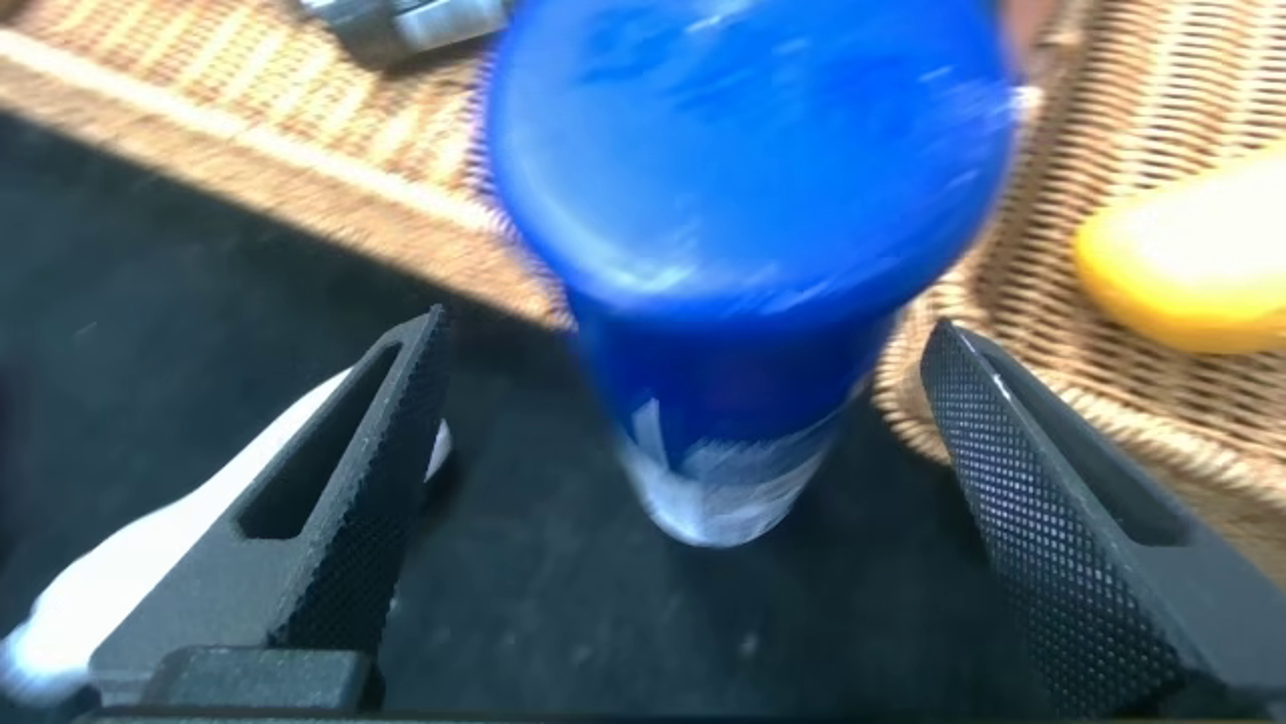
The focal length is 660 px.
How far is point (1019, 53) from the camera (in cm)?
17.5
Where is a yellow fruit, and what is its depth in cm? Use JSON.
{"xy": [1180, 250], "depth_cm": 17.9}
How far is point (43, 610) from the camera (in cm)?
19.5
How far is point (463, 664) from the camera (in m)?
0.204
